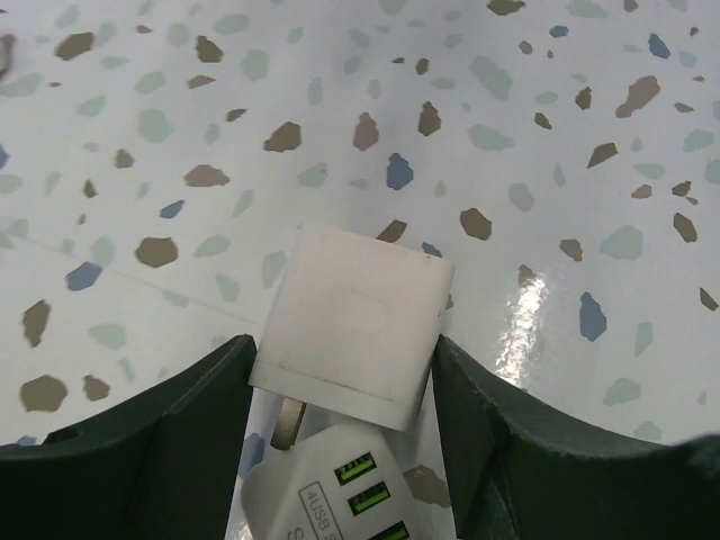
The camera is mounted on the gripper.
> What depth would a depth sensor at the camera report for the spot at pixel (519,420) in cm?
Roughly 7.9cm
> Give an estimate of the distance between the spot at pixel (519,420) and the spot at pixel (595,261). Report lengths in cm.
Roughly 13.2cm
> How much distance separates the camera from the spot at pixel (423,246) in cm?
Roughly 18.9cm
> Tell me how far into the scene the spot at pixel (46,414) sits, measured from the camera. Report lengths in cm.
Roughly 17.1cm
> Determine whether the spot at pixel (510,56) or the spot at pixel (223,311) is closer to the camera.
The spot at pixel (223,311)
> Give me the depth of the spot at pixel (401,186). Report lengths in cm.
Roughly 19.8cm
